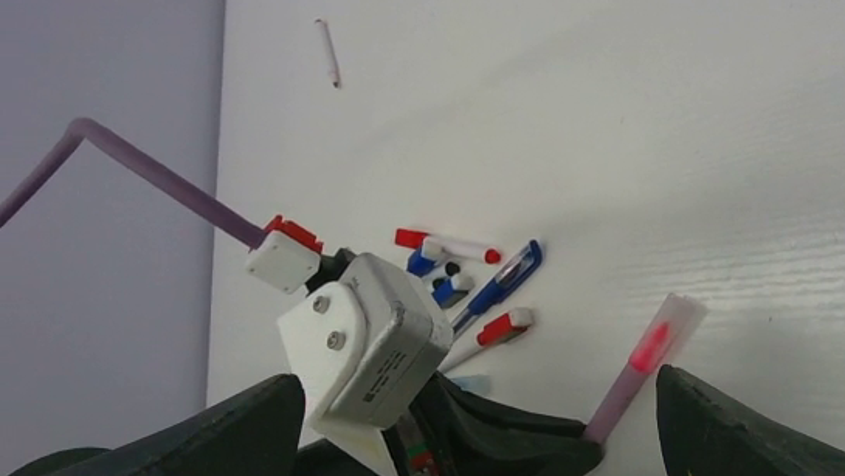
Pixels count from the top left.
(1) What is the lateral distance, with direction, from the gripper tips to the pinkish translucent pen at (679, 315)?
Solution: right: 3.5 in
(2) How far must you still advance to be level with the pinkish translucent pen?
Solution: 3.8 in
